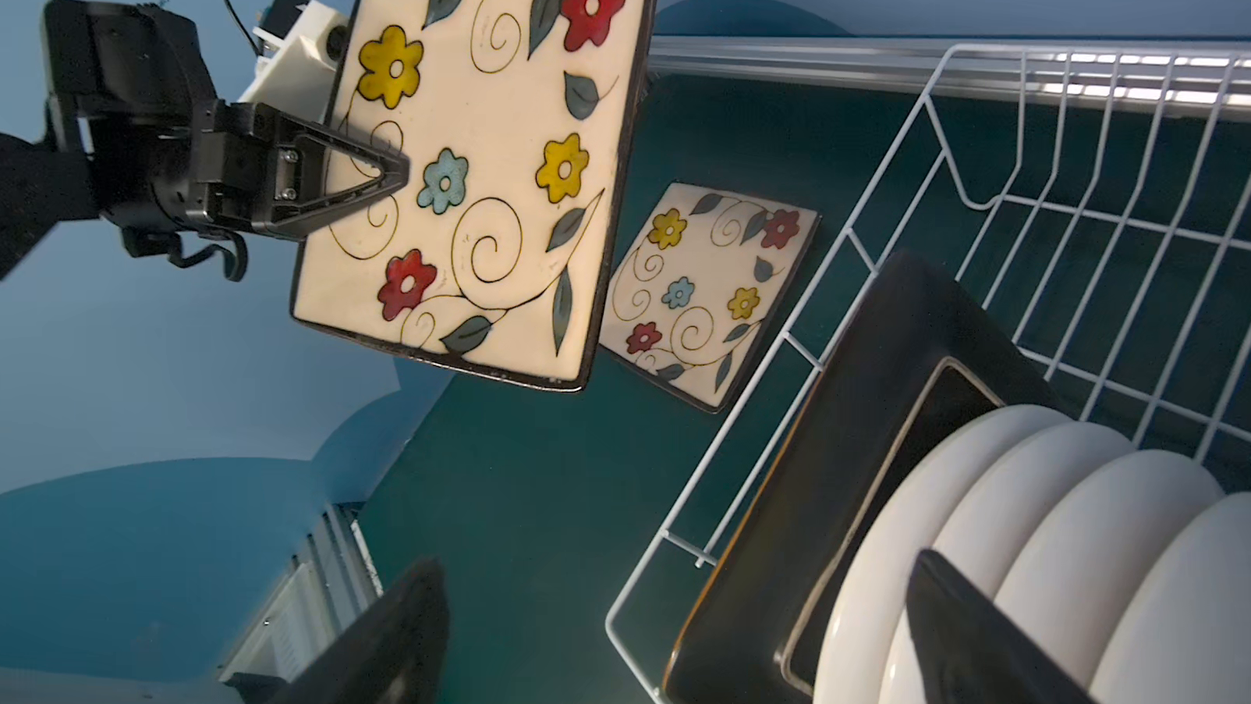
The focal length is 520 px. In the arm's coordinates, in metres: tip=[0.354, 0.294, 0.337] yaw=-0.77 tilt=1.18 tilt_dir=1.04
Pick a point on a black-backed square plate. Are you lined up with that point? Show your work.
Black-backed square plate: pixel (868, 421)
Going straight down, the gripper lands at: (852, 643)
Gap right in the image ≈ 0.027 m
Gap up in the image ≈ 0.069 m
Image right, in the arm's axes = (cos(yaw), sin(yaw)) = (cos(-0.77), sin(-0.77)) = (0.718, -0.696)
Image up, in the arm's axes = (-sin(yaw), cos(yaw)) = (0.696, 0.718)
Move = gap right × image right + gap up × image up = 0.027 × (0.718, -0.696) + 0.069 × (0.696, 0.718) = (0.067, 0.031) m
New position = tip + move = (0.354, 0.294) + (0.067, 0.031) = (0.421, 0.325) m
Distance to move = √(0.067² + 0.031²) = 0.074 m
Lined up (within 0.02 m)? 0.074 ≥ 0.02, so no
